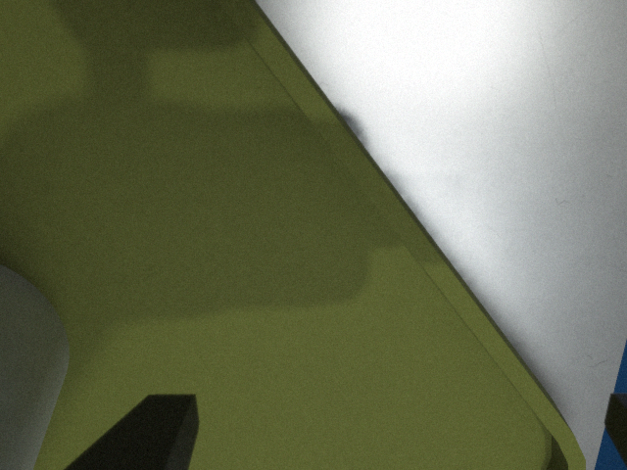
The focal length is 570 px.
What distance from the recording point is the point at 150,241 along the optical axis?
16.6cm

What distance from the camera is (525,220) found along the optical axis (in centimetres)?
16.8

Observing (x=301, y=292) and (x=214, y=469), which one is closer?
(x=301, y=292)

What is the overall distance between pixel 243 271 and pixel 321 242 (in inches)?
0.99

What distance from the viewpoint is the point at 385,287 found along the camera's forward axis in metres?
0.173

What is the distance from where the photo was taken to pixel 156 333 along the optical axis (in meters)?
0.178

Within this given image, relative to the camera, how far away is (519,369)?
0.168 metres

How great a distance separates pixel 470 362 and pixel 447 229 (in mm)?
47

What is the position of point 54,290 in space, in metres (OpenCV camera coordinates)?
(-0.078, 0.017, 0.172)

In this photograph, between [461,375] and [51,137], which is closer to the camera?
[51,137]

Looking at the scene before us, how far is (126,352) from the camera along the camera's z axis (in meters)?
0.181

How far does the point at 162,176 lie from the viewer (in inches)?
6.23

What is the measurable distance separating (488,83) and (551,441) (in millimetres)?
125

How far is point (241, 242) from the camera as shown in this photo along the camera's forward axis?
166 millimetres

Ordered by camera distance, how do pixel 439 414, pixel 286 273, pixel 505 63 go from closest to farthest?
1. pixel 505 63
2. pixel 286 273
3. pixel 439 414

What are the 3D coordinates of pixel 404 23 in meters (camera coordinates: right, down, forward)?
(0.023, -0.054, 0.146)

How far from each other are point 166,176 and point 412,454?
126 mm
